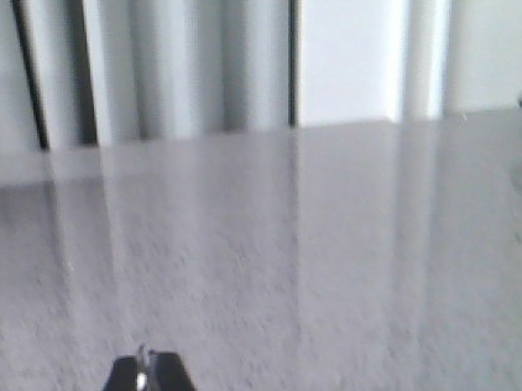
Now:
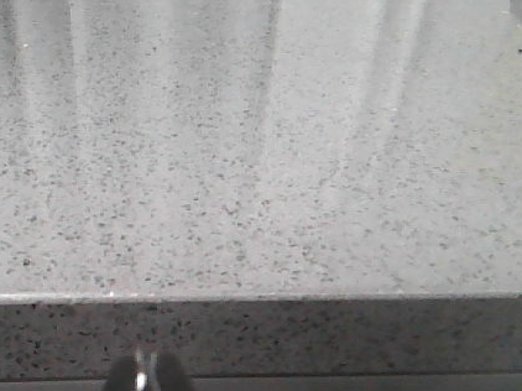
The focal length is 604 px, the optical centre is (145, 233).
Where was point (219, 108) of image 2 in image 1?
[243, 314]
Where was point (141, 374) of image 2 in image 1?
on the gripper
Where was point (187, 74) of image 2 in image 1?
[212, 283]
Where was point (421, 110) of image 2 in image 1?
[429, 304]
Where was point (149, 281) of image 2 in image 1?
out of view
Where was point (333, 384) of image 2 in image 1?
out of view
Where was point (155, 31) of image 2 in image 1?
[182, 243]
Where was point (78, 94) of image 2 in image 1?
[117, 310]
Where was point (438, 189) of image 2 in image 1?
[452, 385]
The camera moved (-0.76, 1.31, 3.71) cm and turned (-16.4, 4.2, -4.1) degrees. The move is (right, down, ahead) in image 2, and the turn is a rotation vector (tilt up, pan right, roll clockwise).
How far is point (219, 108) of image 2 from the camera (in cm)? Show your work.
Same point in image 1: (243, 314)
Lens distortion: small
Corrected for the turn = (243, 314) rotated by (16.4, -4.2, 4.1) degrees = (198, 145)
Disparity in y = 145 - 108 = 37 px
Pixels from centre = 145 - 233 = -88 px
Depth = (focal length × move down - pixels from centre × move ahead) / disparity = (604 × 1.31 - (-88) × 3.71) / 37 = (791.24 - (-326.48)) / 37 = 1117.72 / 37 = 30.2 cm
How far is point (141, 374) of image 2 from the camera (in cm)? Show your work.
Same point in image 1: it moves with the camera, so can't triangulate
Depth by eye ≈ 10.4 cm
